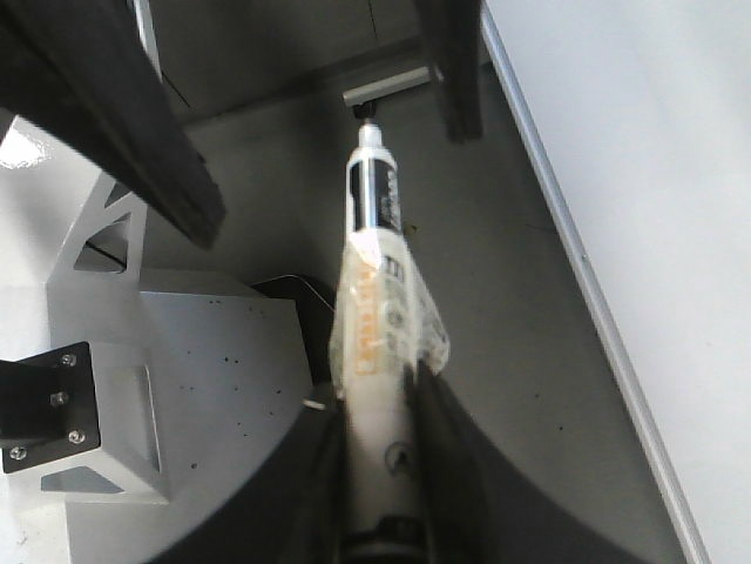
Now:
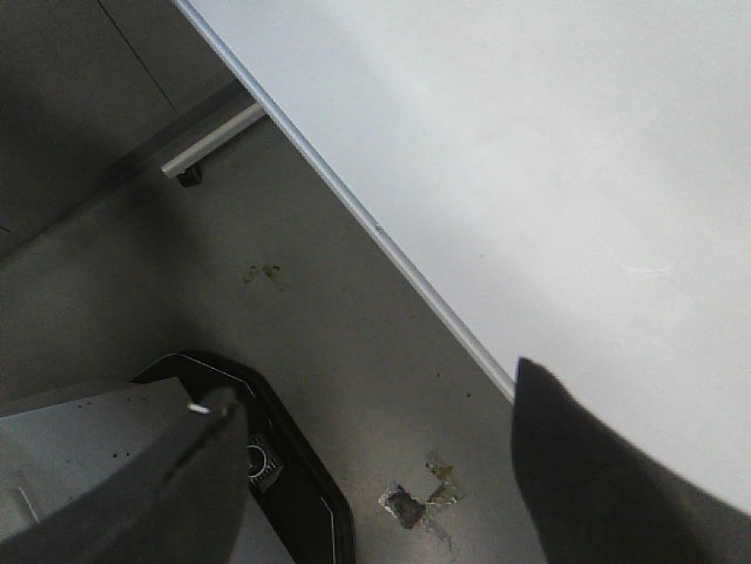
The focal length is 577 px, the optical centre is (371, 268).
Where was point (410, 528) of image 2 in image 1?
hidden
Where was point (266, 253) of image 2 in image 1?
[410, 210]
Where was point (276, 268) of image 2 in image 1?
[413, 228]
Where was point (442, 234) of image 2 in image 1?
[667, 301]
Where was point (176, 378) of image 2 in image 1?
[293, 302]
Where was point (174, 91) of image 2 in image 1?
[383, 20]
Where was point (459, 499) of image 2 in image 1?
hidden
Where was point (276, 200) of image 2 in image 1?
[438, 161]
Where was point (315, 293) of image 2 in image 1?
[443, 266]
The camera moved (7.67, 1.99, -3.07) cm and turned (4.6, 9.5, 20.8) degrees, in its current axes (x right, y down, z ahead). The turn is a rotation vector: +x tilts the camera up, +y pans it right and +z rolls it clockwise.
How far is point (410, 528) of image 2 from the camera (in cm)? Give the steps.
Same point in image 1: hidden, so can't triangulate
Depth by eye ≈ 101.8 cm
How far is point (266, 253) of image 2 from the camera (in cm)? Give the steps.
Same point in image 1: (410, 210)
Lens distortion: small
Without the rotation = (410, 210) rotated by (-4.6, -9.5, -20.8) degrees = (301, 263)
Parallax in x = 301 - 266 = 35 px
Pixels from centre = 301 - 371 = -70 px
Depth = (focal length * move right - pixels from centre * move ahead) / parallax = (577 * 7.67 - (-70) * (-3.07)) / 35 = (4425.59 - 214.9) / 35 = 4210.69 / 35 = 120.3 cm
